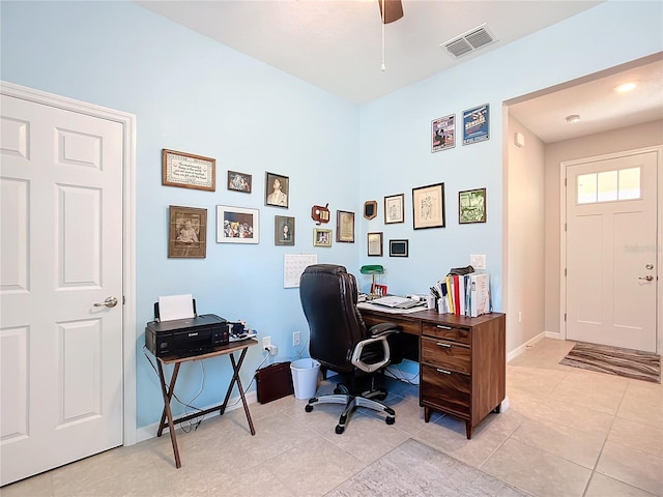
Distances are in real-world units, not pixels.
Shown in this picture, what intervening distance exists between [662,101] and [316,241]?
384cm

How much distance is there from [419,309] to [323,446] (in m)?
1.21

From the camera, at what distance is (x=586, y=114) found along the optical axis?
3.66 metres

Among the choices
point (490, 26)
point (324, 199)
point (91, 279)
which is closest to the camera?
point (91, 279)

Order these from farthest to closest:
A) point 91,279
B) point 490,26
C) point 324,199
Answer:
point 324,199
point 490,26
point 91,279

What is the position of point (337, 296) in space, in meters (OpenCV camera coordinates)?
(0.04, 0.32, 2.15)

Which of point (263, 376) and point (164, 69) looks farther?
point (263, 376)

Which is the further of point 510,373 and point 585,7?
point 510,373

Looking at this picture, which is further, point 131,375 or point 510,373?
point 510,373

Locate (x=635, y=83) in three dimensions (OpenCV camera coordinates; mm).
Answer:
(2793, -1518, 2994)

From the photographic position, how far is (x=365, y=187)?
11.8 feet

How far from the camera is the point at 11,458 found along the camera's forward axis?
5.66ft

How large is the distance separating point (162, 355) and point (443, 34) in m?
2.90

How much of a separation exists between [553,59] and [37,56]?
328 centimetres

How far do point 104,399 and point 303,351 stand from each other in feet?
5.03

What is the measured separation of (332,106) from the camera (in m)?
3.36

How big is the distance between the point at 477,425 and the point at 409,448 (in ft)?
1.85

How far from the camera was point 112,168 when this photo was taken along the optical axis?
204 centimetres

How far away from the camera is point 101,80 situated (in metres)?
2.01

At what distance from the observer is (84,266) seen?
1956 millimetres

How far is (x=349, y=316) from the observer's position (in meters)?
2.15

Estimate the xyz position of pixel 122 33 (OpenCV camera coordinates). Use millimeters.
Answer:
(-1332, -1372, 2080)

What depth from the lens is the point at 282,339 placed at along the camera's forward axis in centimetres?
290
